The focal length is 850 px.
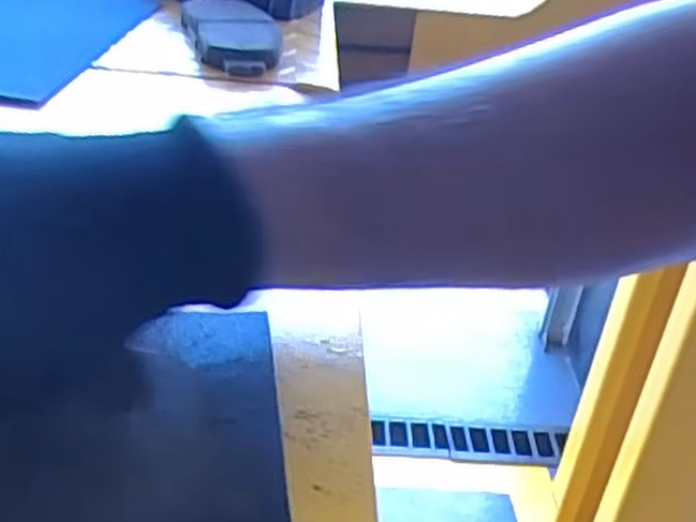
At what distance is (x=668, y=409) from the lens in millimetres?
1175

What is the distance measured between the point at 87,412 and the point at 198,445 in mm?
32

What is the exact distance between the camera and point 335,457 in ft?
0.82

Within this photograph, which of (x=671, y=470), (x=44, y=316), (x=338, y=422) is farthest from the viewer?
(x=671, y=470)

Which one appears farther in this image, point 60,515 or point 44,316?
point 44,316

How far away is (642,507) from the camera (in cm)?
125.8

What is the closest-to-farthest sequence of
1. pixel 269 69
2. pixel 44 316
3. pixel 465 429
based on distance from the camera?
pixel 44 316, pixel 269 69, pixel 465 429

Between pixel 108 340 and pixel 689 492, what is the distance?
3.975 feet

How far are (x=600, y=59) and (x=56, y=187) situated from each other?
0.621 ft

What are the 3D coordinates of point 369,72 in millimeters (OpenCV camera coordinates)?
(26, -231, 1052)

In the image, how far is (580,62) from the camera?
30.1 centimetres

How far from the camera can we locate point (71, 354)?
0.23 meters

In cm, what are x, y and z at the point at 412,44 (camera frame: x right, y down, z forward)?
(7.5, -25.3, 100.7)

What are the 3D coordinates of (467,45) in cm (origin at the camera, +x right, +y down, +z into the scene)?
(13.8, -25.1, 100.6)

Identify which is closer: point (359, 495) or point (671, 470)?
point (359, 495)

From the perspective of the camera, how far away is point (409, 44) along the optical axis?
39.87 inches

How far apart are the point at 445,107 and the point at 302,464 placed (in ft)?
0.39

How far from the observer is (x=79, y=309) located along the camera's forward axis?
0.749ft

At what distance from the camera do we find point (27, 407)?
0.718 feet

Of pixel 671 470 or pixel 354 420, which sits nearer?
pixel 354 420

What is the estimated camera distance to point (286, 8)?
28.23 inches

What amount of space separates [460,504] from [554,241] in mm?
1722

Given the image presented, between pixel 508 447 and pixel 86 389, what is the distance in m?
1.94
